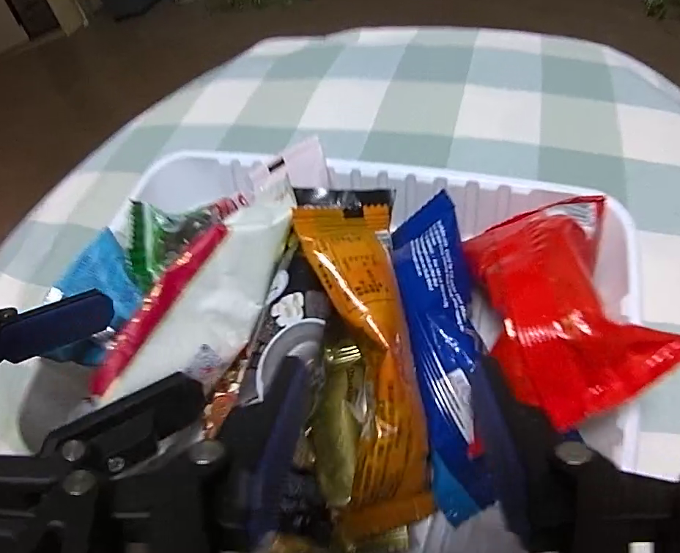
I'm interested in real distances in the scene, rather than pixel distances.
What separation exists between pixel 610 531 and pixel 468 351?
0.102 metres

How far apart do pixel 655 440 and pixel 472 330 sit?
9.9 centimetres

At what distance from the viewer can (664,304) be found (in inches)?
6.88

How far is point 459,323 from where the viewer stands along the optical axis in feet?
0.522

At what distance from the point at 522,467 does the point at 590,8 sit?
1550 mm

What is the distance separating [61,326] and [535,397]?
183 mm

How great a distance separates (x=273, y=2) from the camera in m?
1.490

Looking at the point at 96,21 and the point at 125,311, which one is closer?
the point at 125,311

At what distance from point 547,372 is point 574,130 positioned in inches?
7.42

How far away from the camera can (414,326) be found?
0.535 ft

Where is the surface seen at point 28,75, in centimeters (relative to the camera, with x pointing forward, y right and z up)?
(198.8, -188.9, 113.1)

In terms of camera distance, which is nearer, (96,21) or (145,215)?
(145,215)

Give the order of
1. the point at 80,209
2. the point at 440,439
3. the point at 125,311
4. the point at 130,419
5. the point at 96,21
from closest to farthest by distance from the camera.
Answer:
the point at 130,419 < the point at 440,439 < the point at 125,311 < the point at 80,209 < the point at 96,21

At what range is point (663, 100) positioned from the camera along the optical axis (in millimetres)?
241

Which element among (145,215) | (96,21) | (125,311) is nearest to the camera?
(125,311)

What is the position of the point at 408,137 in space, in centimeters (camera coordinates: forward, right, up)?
(26.8, 4.2, 8.6)

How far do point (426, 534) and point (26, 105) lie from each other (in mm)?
2471

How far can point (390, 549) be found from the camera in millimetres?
150

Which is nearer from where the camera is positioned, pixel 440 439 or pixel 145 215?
pixel 440 439

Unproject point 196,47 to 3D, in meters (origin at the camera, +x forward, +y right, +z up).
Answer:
(1.446, -0.550, 0.830)

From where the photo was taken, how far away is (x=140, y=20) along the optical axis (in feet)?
5.987

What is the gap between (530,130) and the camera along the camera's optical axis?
250mm

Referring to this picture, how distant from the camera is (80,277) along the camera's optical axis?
208mm
